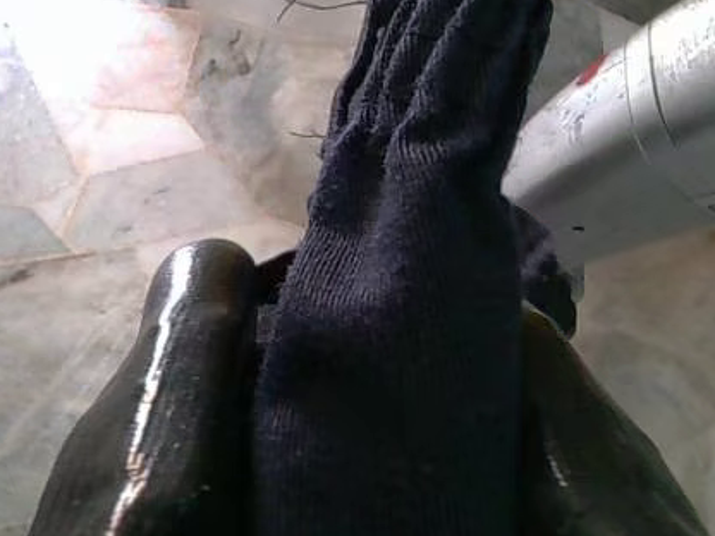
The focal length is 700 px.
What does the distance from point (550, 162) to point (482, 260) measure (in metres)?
0.295

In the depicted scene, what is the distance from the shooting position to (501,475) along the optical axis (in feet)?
0.207

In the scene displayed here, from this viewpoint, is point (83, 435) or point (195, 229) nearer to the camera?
point (83, 435)

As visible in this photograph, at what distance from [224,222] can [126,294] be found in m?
0.159

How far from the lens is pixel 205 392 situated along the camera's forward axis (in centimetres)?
6.3

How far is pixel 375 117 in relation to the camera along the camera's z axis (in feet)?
0.271

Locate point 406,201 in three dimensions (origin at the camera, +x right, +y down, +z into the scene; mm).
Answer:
(5, -7, 72)

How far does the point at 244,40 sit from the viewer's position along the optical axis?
106.9 centimetres

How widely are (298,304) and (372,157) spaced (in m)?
0.021

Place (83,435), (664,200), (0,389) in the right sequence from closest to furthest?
1. (83,435)
2. (664,200)
3. (0,389)

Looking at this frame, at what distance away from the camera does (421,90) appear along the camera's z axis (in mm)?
79

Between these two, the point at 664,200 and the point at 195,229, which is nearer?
the point at 664,200

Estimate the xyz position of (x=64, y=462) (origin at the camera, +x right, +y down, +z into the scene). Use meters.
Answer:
(-0.026, 0.018, 0.061)

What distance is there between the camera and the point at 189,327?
0.069m

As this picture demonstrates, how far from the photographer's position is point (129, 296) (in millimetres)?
853

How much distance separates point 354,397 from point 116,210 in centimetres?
90.6

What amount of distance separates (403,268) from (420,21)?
0.035 metres

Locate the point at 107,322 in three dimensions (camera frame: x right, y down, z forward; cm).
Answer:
(-30.8, 6.7, 83.7)

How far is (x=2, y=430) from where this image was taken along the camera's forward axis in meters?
0.770

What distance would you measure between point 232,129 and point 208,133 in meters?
0.035

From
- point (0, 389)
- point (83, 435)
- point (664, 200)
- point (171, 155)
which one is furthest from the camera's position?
point (171, 155)

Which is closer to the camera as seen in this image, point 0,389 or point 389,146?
point 389,146

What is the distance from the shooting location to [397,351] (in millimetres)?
64
